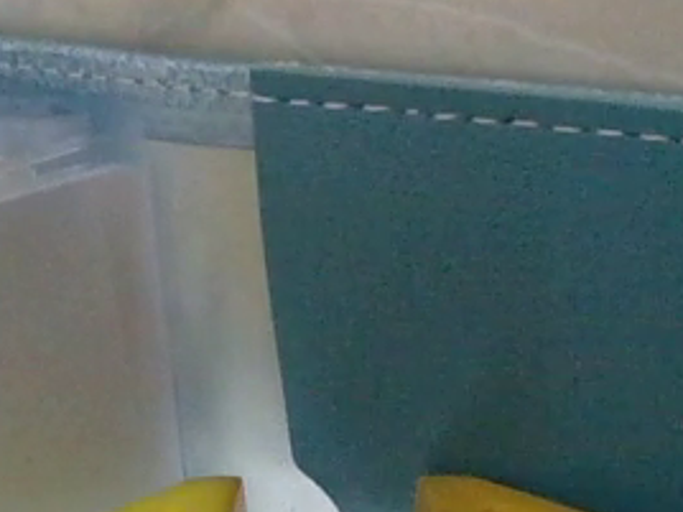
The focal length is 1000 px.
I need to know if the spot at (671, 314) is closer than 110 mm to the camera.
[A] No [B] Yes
[B] Yes
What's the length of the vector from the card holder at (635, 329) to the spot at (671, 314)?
3 mm.
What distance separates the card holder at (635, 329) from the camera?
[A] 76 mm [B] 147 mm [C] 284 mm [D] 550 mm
[A] 76 mm
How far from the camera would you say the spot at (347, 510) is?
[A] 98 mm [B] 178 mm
[A] 98 mm
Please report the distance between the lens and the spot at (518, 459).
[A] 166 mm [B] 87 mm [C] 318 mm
[B] 87 mm
